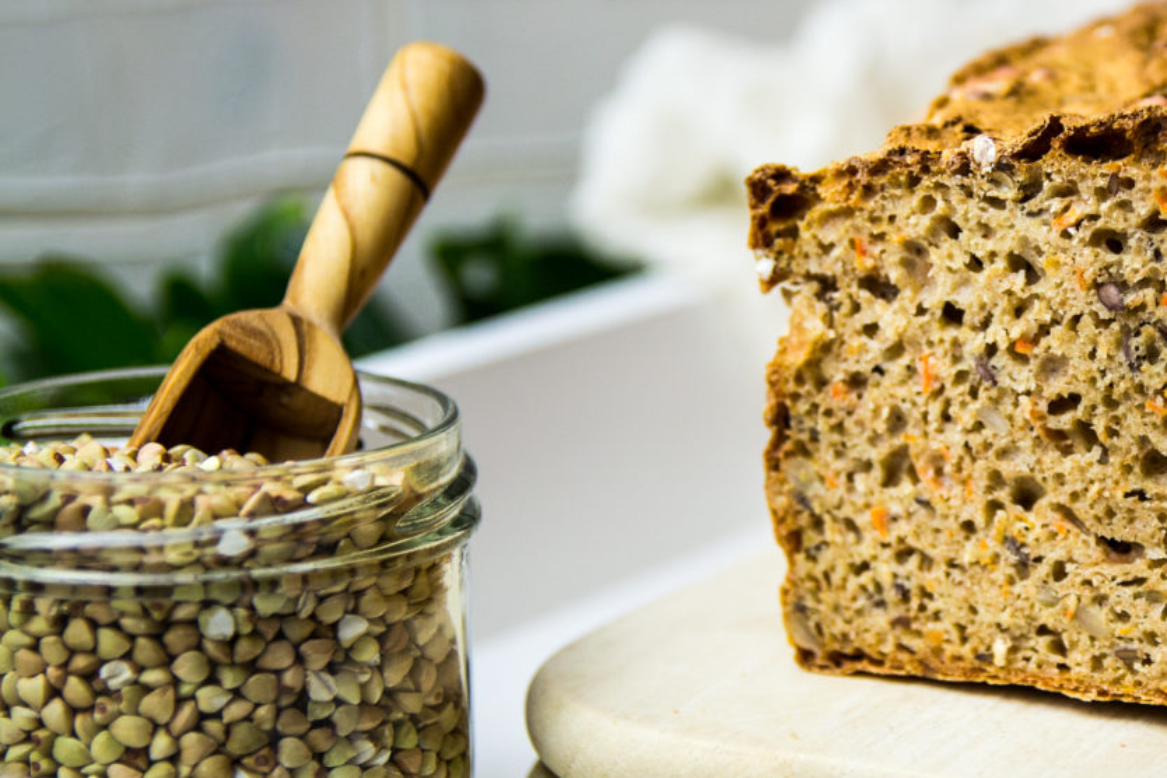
The wooden scoop at (330, 281) — depth (m)? Round it. Just the number.
0.39
Distance from the wooden cutting board at (934, 759) to the wooden scoop handle at (384, 181) (m)? Round it. Just the number.
0.11
Estimate depth: the wooden cutting board at (934, 759). I need it in m. Round it. Just the number.
0.38
